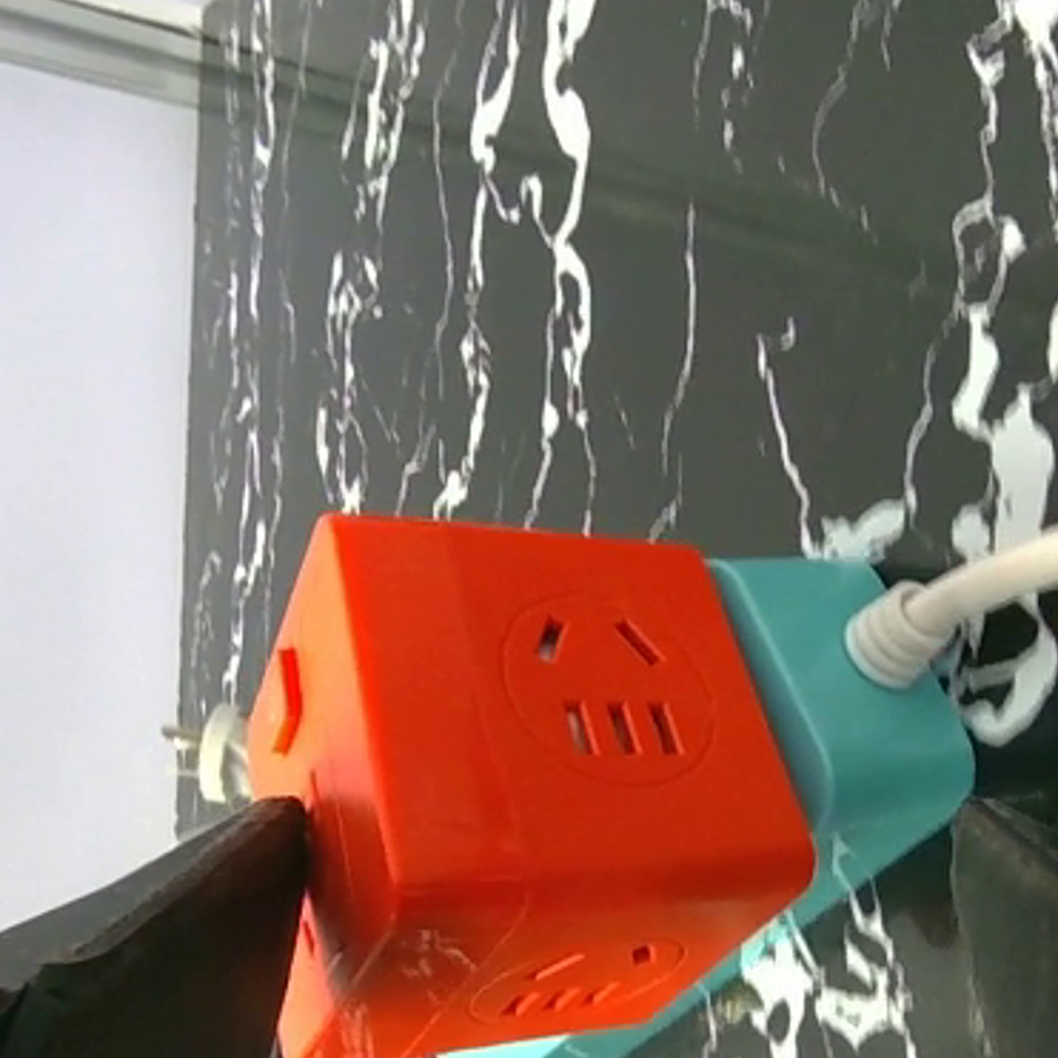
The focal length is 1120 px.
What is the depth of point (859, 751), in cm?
14.9
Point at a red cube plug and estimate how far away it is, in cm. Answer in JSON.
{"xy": [511, 720], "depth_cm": 13.1}
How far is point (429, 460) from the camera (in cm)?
33.8
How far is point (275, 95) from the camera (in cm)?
45.3
